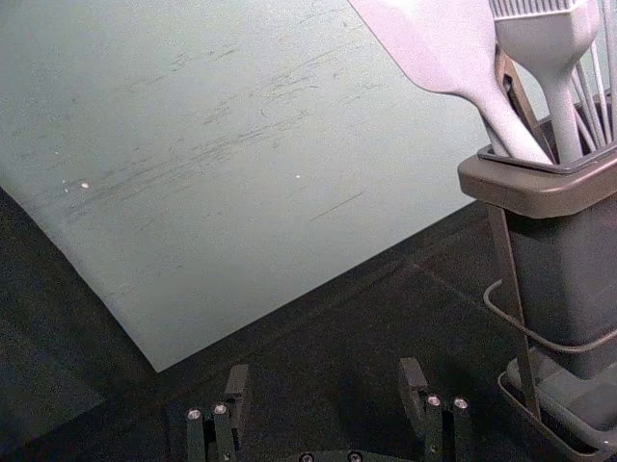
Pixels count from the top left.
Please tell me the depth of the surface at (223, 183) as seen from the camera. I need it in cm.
65.9

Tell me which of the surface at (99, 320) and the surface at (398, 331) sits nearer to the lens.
surface at (398, 331)

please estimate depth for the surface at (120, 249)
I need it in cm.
63.6

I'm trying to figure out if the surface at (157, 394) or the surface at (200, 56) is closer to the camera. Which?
surface at (157, 394)

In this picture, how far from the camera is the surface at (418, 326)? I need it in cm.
39.9

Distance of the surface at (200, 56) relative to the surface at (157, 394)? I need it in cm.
48.1

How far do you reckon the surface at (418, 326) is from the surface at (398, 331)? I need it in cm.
2.2

